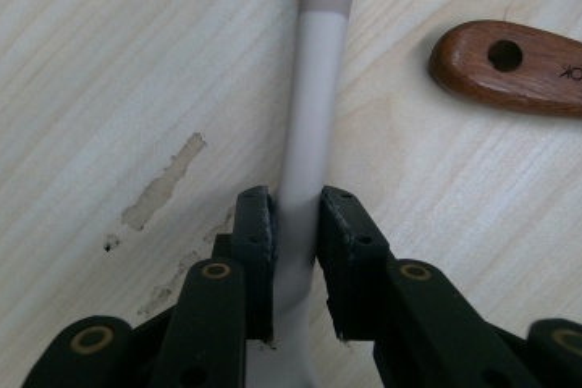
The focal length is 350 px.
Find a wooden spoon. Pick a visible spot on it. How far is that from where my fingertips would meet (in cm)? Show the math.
Where the fingertips would meet: pixel (293, 217), depth: about 11.4 cm
Wooden spoon: pixel (506, 65), depth: about 10.0 cm
Forward = object depth - fingertip depth = 10.0 - 11.4 = -1.4 cm
Right of the fingertips: about 6.0 cm
Down from the fingertips: about -4.4 cm
Distance = sqrt(forward^2 + right^2 + down^2) = sqrt((-1.4)^2 + 6.0^2 + (-4.4)^2) = 7.6 cm
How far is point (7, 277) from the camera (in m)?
0.120
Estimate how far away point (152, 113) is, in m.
0.116
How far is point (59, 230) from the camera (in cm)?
11.9
